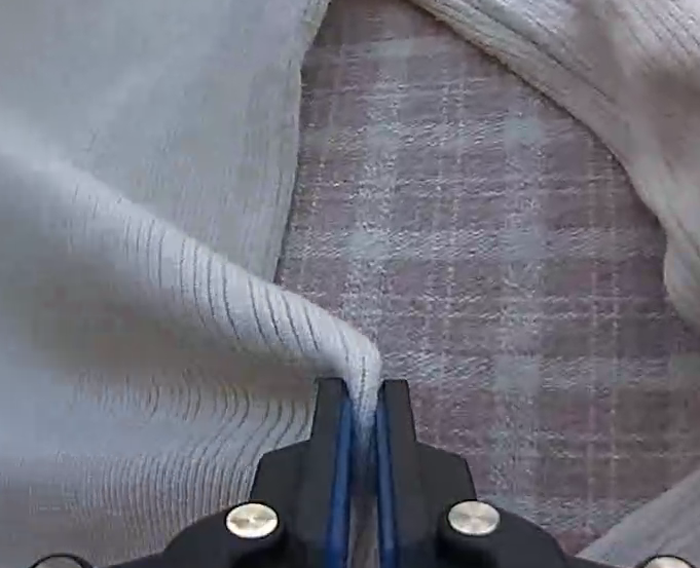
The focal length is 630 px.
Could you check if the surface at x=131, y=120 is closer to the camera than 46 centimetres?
Yep
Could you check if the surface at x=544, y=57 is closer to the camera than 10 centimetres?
Nope
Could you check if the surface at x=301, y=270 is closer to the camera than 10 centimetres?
Nope
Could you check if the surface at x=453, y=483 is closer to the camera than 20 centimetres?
Yep
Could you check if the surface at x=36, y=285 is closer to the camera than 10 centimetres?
Nope
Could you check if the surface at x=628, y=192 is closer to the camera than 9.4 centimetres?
Nope
